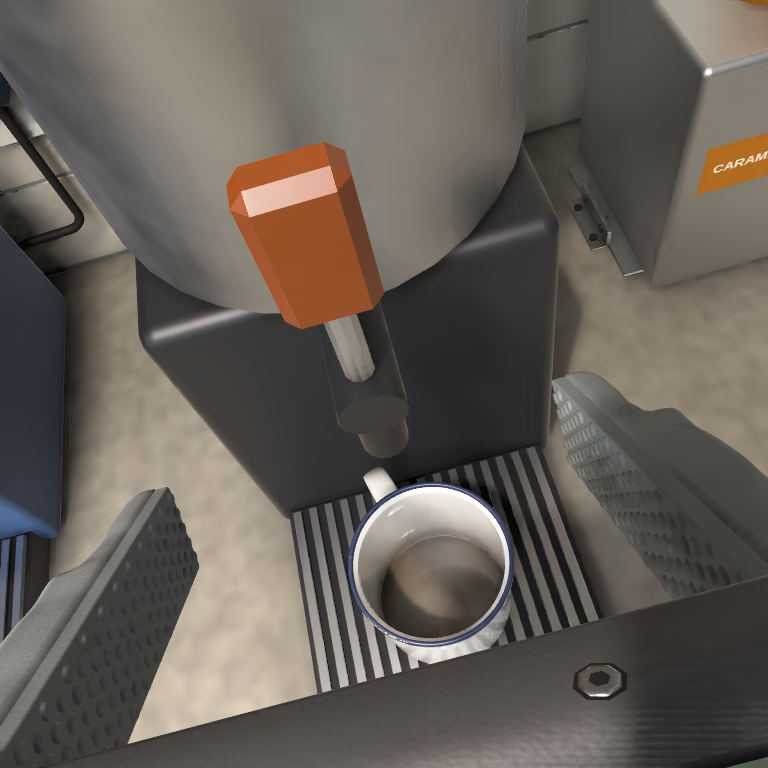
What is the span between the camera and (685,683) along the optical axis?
0.061m

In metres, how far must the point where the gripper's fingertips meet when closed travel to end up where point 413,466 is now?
0.305

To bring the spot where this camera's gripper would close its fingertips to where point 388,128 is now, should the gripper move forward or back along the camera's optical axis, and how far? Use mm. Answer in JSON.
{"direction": "forward", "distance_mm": 60}

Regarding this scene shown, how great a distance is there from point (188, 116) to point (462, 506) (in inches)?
10.45

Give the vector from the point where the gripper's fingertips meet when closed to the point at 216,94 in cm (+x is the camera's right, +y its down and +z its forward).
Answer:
(-4.7, -11.0, 3.1)

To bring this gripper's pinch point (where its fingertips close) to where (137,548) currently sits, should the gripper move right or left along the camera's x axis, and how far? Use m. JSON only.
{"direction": "left", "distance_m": 0.049}

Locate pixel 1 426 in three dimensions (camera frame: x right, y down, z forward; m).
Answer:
(-0.270, 0.030, 0.510)

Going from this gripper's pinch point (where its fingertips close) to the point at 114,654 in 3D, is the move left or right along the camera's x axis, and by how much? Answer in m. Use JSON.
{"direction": "left", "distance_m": 0.046}

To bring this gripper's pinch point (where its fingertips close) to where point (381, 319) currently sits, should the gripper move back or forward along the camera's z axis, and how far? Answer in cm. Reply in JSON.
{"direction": "forward", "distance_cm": 6.5}

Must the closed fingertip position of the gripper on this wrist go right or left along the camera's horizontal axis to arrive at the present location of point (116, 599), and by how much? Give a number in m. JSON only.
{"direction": "left", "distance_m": 0.048}

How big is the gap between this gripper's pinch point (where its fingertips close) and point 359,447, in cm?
26.4

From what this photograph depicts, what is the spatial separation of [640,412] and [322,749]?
100 mm

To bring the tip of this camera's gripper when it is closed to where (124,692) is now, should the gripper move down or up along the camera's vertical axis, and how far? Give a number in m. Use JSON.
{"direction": "down", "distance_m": 0.033}

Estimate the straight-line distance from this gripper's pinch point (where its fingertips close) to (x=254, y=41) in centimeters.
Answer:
12.5

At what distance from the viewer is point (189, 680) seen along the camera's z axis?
481mm

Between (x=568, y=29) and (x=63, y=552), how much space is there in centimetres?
58.0

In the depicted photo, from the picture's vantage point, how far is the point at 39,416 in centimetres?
56.6

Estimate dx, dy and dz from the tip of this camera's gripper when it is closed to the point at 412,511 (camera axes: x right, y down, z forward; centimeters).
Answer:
(2.0, 5.2, 24.3)

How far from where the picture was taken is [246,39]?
202 mm

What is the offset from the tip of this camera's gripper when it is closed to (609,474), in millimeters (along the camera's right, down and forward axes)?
(49, -5, -38)
